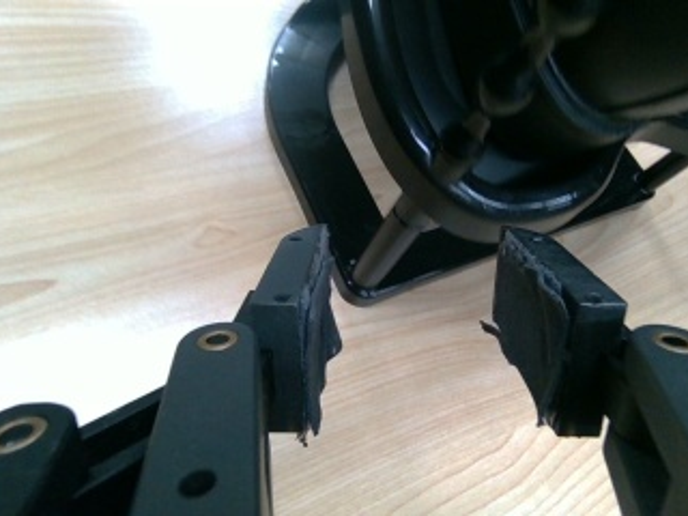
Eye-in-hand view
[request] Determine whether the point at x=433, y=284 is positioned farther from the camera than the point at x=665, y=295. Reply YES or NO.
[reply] NO.
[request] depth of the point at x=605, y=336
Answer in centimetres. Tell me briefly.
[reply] Roughly 7.4 cm from the viewpoint.
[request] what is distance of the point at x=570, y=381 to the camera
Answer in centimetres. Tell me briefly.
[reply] Around 7.7 cm.
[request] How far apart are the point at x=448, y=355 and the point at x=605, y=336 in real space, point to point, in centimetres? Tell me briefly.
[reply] roughly 18.1 cm
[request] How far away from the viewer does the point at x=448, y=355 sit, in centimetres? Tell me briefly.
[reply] About 25.0 cm.
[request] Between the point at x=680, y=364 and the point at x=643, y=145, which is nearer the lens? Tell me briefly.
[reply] The point at x=680, y=364 is closer to the camera.
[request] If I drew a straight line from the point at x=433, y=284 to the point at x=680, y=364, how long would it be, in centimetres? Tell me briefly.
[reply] Around 20.5 cm.
